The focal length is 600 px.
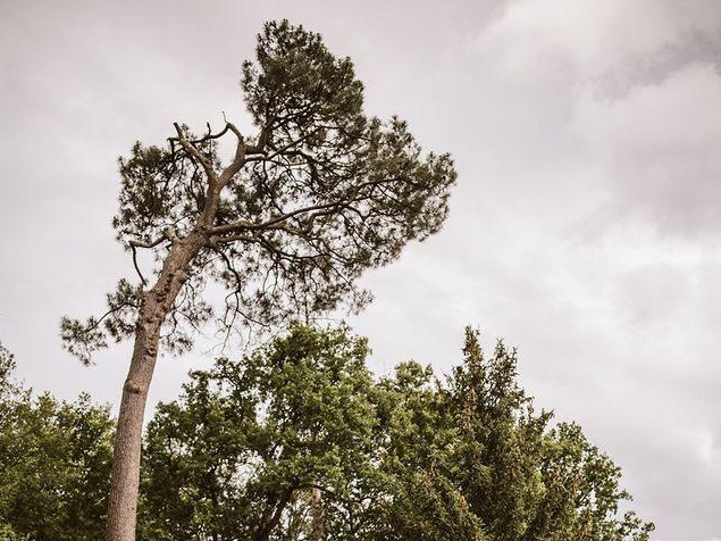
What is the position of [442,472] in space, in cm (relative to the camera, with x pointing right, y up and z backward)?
(159, -393, -1170)

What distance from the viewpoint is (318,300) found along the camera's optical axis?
567 inches

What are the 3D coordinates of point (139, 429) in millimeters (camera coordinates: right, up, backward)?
(-3494, -2498, -9466)

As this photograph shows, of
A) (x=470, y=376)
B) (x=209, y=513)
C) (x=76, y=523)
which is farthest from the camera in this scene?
(x=76, y=523)

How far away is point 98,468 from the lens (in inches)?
731

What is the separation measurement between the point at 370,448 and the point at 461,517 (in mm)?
7256

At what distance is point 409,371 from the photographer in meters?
20.6

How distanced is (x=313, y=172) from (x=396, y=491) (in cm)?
709

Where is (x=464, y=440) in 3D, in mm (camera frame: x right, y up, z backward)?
(1910, -3104, -10979)

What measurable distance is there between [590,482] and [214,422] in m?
14.7

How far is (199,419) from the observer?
1717 cm

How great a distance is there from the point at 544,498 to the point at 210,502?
928cm

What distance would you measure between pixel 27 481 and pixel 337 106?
16.3 meters

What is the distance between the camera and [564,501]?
10.3 meters

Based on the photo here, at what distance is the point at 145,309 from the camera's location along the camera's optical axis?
34.2 ft

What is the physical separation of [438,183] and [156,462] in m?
11.1

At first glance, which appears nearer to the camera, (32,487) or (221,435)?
(221,435)

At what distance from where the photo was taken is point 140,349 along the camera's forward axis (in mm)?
10036

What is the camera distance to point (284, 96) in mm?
12389

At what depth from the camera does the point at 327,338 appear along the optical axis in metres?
18.1

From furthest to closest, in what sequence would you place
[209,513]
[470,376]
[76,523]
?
[76,523], [209,513], [470,376]

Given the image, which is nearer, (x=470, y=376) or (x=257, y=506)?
(x=470, y=376)

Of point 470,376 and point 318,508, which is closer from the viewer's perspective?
point 470,376
